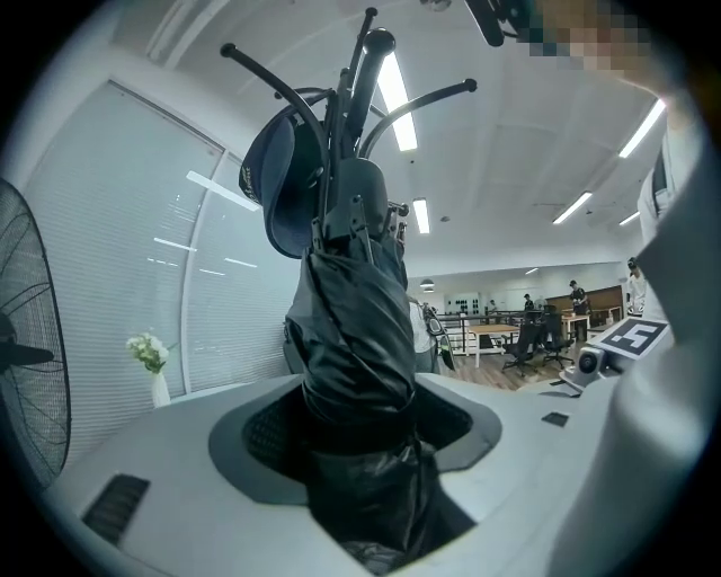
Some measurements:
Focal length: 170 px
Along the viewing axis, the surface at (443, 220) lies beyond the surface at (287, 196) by 142 inches.
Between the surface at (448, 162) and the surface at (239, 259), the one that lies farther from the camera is the surface at (448, 162).
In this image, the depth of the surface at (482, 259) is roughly 167 inches.
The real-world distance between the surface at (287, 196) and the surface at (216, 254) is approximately 49 inches.
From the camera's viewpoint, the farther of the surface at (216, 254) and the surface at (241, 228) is the surface at (241, 228).
